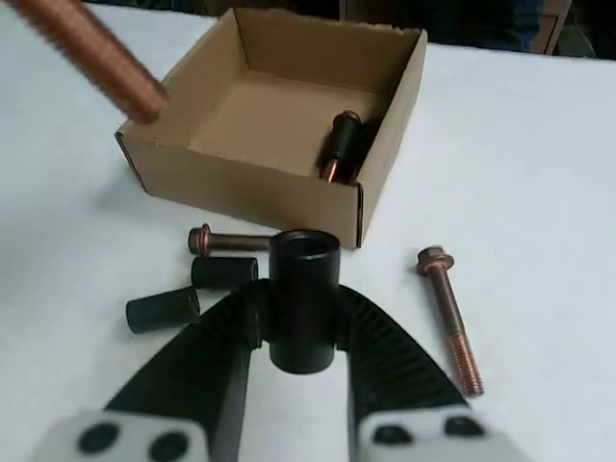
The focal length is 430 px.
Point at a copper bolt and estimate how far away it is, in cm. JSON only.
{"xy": [435, 262], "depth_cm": 24.0}
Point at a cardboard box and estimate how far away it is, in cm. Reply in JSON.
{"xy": [262, 86], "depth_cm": 35.9}
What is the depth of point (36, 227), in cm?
26.8
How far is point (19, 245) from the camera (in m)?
0.260
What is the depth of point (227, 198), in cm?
26.6
